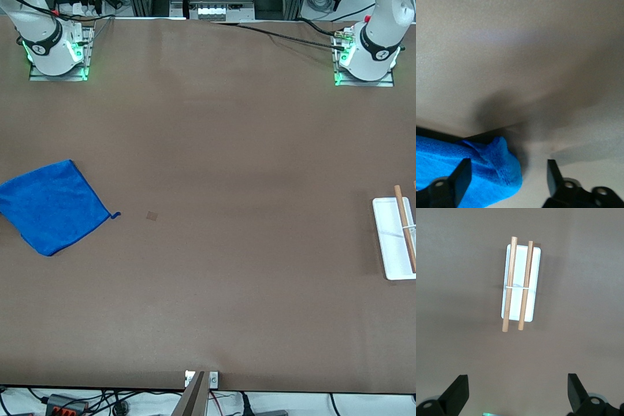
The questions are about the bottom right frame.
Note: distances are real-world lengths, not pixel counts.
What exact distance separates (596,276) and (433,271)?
526mm

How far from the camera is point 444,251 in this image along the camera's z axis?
0.54 metres

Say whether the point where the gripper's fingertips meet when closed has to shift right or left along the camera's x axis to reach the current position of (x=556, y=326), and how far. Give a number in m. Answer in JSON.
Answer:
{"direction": "right", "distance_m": 0.128}

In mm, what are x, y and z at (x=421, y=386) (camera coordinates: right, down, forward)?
(-374, 284, 655)

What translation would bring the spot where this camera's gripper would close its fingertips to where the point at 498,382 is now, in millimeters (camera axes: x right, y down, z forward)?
(-81, 200, 466)

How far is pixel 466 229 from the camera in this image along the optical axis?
0.52 meters

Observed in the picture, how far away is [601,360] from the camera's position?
58.2 cm

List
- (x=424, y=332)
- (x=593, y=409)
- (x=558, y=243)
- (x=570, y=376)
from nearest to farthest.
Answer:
(x=593, y=409), (x=570, y=376), (x=558, y=243), (x=424, y=332)

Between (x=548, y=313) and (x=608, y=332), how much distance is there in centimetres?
21.8

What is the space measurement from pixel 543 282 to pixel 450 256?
0.31 meters

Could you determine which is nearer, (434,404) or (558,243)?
(434,404)

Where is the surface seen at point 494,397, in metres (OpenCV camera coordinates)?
(-0.099, 0.330, 0.646)

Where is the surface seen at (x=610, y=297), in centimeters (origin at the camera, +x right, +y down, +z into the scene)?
(29.8, -4.9, 53.3)

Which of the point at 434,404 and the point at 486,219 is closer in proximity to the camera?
the point at 434,404

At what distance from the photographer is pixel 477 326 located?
588mm

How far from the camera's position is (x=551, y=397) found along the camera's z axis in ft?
2.06

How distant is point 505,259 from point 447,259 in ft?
0.61

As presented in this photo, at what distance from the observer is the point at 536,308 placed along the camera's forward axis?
1.833 feet

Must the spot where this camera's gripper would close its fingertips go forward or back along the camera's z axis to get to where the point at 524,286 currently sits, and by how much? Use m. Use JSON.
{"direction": "forward", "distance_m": 0.286}

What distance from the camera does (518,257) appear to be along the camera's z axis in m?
0.53

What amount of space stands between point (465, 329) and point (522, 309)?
0.805 ft

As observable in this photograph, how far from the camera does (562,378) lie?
608 millimetres

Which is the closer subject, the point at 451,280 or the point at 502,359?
the point at 451,280

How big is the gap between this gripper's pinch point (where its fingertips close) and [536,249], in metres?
0.43

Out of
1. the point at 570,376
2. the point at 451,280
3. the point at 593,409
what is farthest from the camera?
the point at 451,280

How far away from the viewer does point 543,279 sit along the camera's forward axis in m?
0.54

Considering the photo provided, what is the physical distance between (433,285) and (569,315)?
0.46m
